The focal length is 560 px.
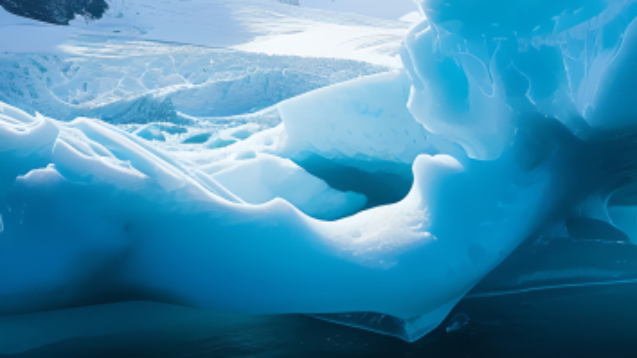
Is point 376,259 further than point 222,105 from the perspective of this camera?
No

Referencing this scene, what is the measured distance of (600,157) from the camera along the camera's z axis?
12.7ft

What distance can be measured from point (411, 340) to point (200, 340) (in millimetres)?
1178

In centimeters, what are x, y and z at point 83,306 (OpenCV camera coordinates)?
(-125, 69, 329)

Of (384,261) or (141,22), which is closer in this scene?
(384,261)

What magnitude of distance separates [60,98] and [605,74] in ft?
59.8

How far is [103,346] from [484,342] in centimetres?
210

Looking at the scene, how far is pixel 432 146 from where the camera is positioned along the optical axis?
20.8 ft

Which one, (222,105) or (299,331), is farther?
(222,105)

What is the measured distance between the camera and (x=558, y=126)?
3564 mm

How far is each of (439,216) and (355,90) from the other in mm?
3539

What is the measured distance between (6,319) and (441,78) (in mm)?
2949

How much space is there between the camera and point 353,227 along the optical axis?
3363 mm

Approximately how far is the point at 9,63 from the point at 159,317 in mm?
18205

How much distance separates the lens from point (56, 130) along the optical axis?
9.93 ft

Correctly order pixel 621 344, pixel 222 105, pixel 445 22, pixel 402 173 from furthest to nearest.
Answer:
pixel 222 105 → pixel 402 173 → pixel 445 22 → pixel 621 344

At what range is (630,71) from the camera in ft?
9.84

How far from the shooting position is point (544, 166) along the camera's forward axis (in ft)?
12.7

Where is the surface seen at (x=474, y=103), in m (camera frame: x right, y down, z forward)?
(1.10, -0.53, 3.82)

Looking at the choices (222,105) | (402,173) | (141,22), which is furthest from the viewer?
(141,22)

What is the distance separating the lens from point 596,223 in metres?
4.36

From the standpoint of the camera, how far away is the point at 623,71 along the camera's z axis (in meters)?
3.01

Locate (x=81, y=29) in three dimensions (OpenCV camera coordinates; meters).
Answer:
(-11.49, -7.45, 29.44)
